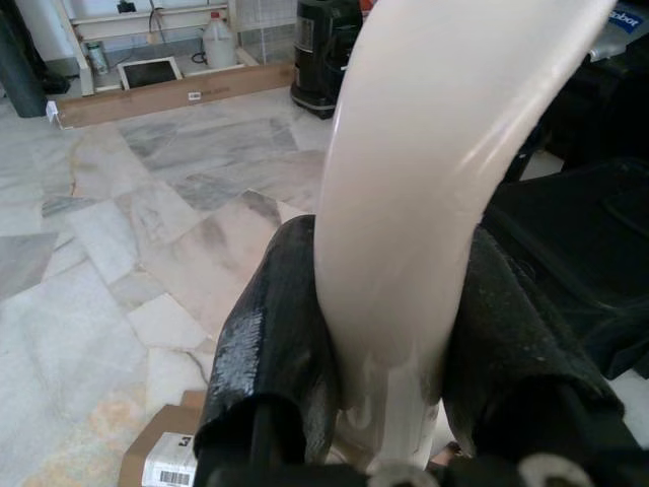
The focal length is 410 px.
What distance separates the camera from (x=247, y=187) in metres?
1.27

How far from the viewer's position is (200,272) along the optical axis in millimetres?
1014

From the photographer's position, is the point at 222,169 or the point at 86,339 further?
the point at 222,169

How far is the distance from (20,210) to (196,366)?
2.614ft

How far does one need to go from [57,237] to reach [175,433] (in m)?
0.71

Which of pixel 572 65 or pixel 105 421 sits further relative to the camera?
pixel 105 421

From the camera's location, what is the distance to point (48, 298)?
0.96 m

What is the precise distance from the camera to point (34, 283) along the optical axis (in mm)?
992

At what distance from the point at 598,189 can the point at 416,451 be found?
101.6 centimetres

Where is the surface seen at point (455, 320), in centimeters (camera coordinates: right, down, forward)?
(2.0, 1.3, 6.2)

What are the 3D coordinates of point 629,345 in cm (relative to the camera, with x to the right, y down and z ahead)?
(55.5, 20.0, 74.9)

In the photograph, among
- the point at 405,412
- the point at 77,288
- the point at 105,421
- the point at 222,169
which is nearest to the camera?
the point at 405,412

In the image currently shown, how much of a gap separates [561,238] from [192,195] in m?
0.98

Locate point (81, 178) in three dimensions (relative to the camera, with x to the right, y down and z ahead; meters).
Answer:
(-0.783, -0.187, 1.301)

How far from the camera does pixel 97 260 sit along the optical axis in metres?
1.05

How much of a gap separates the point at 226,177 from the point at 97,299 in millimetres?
534

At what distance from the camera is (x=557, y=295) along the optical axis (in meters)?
0.75

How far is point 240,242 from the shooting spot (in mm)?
1090

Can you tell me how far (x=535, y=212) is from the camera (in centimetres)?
84.3

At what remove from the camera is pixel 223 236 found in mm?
1106

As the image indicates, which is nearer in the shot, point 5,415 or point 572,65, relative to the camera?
point 572,65

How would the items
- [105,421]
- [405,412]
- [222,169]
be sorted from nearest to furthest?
[405,412] < [105,421] < [222,169]
